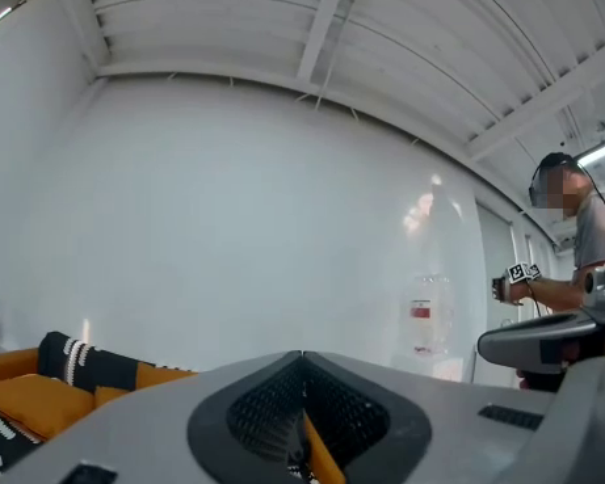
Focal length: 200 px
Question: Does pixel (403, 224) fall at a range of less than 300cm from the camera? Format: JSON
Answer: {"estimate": true}

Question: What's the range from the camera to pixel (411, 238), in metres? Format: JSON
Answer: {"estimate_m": 1.406}

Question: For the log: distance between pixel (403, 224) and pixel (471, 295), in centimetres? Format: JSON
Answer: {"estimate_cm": 101.9}

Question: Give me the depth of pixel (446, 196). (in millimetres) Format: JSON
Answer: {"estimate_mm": 1680}

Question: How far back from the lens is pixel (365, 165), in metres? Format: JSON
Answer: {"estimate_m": 1.457}

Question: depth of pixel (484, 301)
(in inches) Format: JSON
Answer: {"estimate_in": 59.8}

